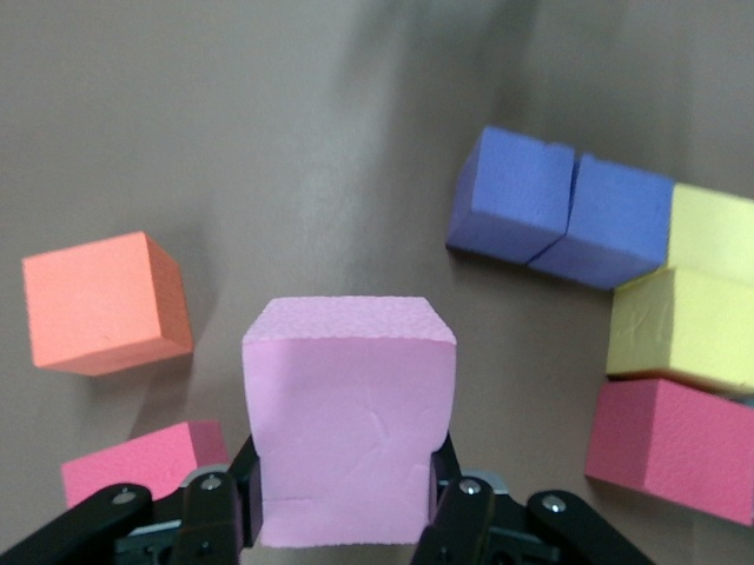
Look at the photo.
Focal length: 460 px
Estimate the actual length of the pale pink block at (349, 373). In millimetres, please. 79
